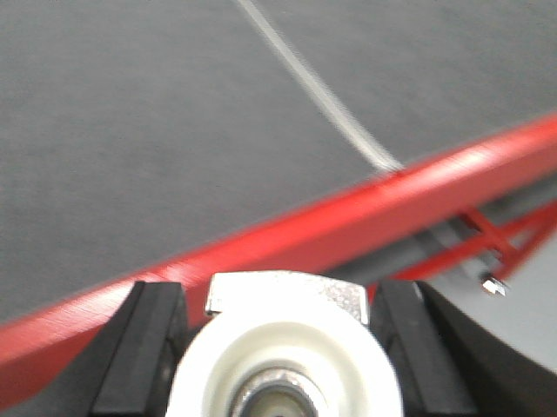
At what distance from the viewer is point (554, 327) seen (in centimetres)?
113.7

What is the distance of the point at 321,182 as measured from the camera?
52.0 centimetres

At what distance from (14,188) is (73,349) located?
211 mm

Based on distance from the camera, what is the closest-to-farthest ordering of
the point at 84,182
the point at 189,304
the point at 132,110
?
1. the point at 189,304
2. the point at 84,182
3. the point at 132,110

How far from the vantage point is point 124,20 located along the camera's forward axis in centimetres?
74.0

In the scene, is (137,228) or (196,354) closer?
(196,354)

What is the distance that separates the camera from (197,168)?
1.723 ft

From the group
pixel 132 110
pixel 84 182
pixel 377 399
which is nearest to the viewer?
pixel 377 399

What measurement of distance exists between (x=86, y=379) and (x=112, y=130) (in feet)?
1.736

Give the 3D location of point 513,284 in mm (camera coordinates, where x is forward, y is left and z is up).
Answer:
(1220, -660, -255)

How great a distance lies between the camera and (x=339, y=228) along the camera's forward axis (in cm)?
49.2

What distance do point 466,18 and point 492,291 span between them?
75.6cm

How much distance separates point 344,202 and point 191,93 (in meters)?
0.283

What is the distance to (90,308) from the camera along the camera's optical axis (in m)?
0.398

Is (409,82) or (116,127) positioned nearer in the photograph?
(116,127)

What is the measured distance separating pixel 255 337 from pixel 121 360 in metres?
0.027

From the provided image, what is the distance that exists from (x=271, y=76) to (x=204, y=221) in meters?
0.289

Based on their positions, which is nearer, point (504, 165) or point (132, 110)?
point (504, 165)

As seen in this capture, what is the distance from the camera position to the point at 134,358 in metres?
0.083

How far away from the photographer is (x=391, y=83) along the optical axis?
0.663 meters

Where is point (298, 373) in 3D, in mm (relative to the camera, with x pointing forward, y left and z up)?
(92, -4, -38)

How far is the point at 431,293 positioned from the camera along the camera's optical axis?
10.8 cm

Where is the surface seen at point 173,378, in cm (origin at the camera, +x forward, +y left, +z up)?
(9.0, 2.2, -3.8)
